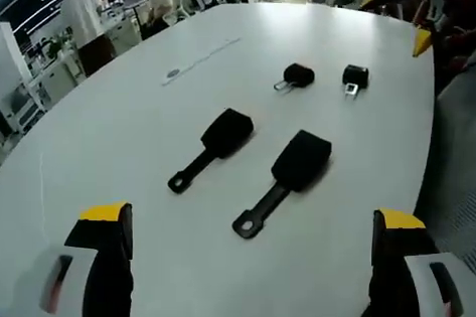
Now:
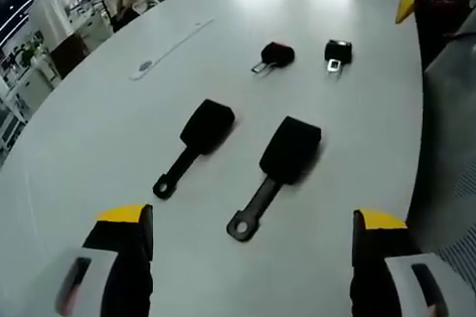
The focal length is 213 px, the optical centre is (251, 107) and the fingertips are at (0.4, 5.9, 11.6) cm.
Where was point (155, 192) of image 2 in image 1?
[170, 186]
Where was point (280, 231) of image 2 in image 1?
[283, 233]
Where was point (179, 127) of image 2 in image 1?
[201, 130]
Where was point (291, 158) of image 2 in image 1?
[301, 167]
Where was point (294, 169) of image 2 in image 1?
[303, 178]
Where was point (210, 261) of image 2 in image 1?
[213, 254]
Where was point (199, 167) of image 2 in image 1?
[215, 168]
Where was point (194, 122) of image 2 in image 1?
[215, 127]
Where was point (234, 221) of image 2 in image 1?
[241, 220]
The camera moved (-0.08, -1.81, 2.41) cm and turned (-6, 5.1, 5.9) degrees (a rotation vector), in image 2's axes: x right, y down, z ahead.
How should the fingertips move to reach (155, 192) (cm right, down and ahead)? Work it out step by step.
In image 1: (170, 186)
Lens distortion: too large to triangulate
Estimated depth ≈ 24.9 cm
Right of the camera ≈ -12.8 cm
Down from the camera ≈ 11.4 cm
Offset = (right, down, depth) - fingertips = (-12.8, 11.4, 24.9) - (0.4, 5.9, 11.6) = (-13.2, 5.5, 13.3) cm
Is that point where the fingertips would close? no
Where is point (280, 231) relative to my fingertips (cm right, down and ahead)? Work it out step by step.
In image 1: (283, 233)
Lens distortion: noticeable, but triangulation still works here
Corrected for the turn = (283, 233) rotated by (6, -5.1, -5.9) degrees = (274, 201)
Parallax in y = 201 - 231 = -30 px
Pixels from centre = 201 - 107 = 94 px
Depth = (focal length · move down - pixels from centre · move ahead) / parallax = (213 · (-1.81) - 94 · 2.41) / (-30) = (-385.53 - 226.54) / (-30) = -612.07 / (-30) = 20.4 cm
Right of the camera ≈ 3.2 cm
Down from the camera ≈ 13.6 cm
Offset = (right, down, depth) - fingertips = (3.2, 13.6, 20.4) - (0.4, 5.9, 11.6) = (2.8, 7.7, 8.8) cm
Is that point where the fingertips would close? no
